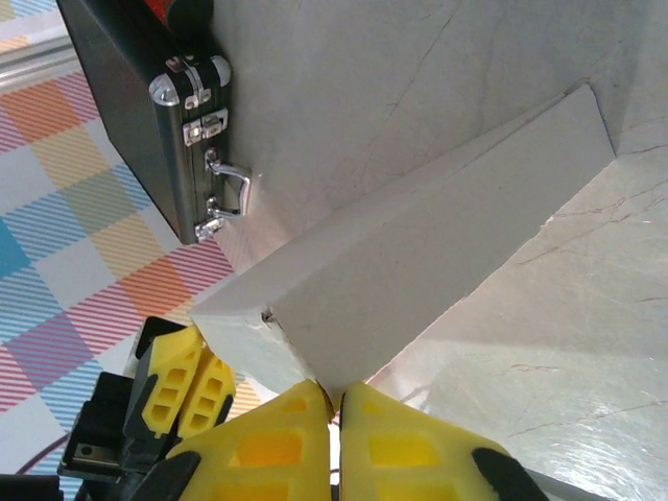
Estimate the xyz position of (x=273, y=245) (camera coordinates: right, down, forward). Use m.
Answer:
(-0.062, -0.007, 0.463)

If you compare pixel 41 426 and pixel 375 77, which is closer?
pixel 375 77

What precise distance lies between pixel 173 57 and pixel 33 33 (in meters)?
0.525

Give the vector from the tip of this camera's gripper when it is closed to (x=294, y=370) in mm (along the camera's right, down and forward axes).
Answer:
(-10, -7, 3)

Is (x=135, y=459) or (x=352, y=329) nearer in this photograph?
(x=352, y=329)

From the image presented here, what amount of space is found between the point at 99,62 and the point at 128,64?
9.5 centimetres

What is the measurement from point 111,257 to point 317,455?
709 mm

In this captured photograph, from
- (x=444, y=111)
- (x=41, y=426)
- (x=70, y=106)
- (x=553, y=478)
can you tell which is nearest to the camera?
(x=444, y=111)

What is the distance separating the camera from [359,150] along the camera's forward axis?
249 millimetres

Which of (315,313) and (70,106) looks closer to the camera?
(315,313)

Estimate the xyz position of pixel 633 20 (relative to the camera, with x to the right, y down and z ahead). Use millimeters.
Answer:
(87, -66, 116)

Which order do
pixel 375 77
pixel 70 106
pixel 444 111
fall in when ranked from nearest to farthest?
pixel 444 111
pixel 375 77
pixel 70 106

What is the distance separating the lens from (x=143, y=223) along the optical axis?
2.301ft

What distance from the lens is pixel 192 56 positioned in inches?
11.73

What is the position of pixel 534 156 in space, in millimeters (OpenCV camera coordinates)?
(61, -29, 121)

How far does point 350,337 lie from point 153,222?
690 mm

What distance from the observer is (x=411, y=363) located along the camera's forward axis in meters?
0.345

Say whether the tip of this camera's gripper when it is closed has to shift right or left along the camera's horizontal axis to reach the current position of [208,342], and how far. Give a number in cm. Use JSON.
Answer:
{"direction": "left", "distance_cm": 7.0}

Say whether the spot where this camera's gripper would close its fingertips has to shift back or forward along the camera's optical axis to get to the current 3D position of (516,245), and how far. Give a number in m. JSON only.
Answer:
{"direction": "forward", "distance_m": 0.024}

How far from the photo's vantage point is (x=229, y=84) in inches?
12.85

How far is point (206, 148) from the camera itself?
36.9cm

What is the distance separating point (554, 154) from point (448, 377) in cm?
22.3

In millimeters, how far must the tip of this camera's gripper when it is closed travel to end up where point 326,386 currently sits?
7

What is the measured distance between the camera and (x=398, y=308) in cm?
9.9

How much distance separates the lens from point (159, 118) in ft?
1.021

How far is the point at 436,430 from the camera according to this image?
0.228 feet

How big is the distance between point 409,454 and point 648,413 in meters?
0.173
